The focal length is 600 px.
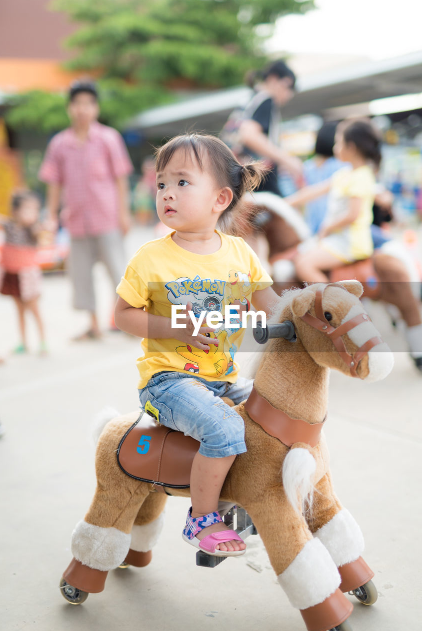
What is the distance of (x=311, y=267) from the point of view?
433 cm

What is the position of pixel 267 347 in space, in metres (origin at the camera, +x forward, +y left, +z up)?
(1.82, -0.17, -0.10)

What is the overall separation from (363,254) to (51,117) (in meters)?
19.7

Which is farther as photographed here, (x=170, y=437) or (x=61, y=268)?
(x=61, y=268)

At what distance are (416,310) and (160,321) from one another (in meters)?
2.96

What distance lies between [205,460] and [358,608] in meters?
0.77

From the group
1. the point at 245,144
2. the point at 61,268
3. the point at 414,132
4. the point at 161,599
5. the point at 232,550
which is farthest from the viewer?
the point at 414,132

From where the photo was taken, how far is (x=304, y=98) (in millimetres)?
15477

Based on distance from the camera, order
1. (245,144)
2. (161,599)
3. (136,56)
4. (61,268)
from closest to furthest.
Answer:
1. (161,599)
2. (245,144)
3. (61,268)
4. (136,56)

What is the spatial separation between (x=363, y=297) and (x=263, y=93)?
1.76 meters

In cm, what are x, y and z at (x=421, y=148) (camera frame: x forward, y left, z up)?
(1537, -536, 426)

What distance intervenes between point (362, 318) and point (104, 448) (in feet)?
2.92

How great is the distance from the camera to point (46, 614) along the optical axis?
1.96 metres

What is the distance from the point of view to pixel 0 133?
22.5m

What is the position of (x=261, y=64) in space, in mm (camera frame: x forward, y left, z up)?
(25035, -2102, 10419)

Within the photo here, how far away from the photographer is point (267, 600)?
1991 millimetres

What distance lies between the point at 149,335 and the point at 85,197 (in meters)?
3.70

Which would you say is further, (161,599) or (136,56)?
(136,56)

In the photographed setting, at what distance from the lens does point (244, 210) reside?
206 centimetres

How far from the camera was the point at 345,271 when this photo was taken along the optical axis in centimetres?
432

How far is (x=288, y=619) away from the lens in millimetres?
1891

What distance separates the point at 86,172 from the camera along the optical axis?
5.20 metres

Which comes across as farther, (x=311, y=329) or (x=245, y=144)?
(x=245, y=144)
